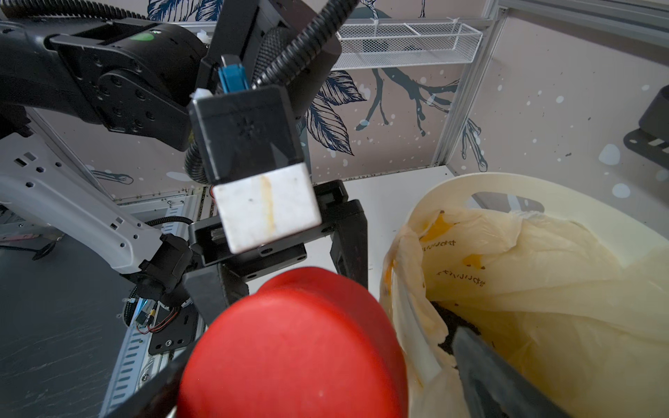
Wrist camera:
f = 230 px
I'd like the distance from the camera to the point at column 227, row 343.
2.5 in

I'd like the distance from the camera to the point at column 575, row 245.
10.8 in

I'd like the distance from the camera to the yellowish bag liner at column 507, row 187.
11.3 in

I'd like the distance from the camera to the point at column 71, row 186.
11.4 in

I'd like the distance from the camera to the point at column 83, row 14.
6.6 in

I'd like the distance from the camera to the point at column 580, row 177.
18.2 in

